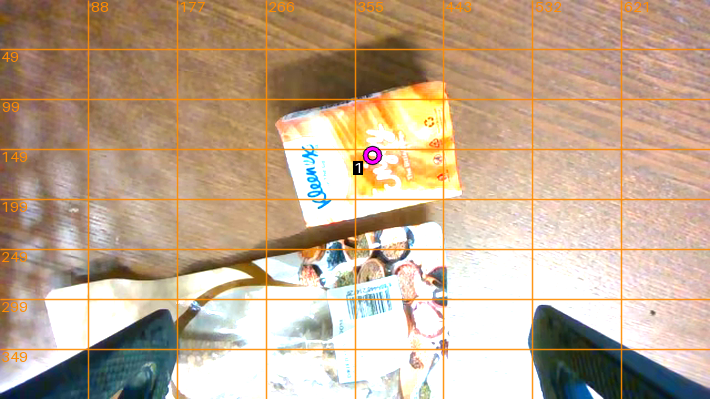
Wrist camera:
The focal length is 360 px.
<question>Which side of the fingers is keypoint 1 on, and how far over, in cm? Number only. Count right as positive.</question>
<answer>+0.8</answer>
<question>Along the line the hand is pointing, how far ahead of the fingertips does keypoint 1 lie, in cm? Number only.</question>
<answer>8.0</answer>
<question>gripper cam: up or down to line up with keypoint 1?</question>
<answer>up</answer>
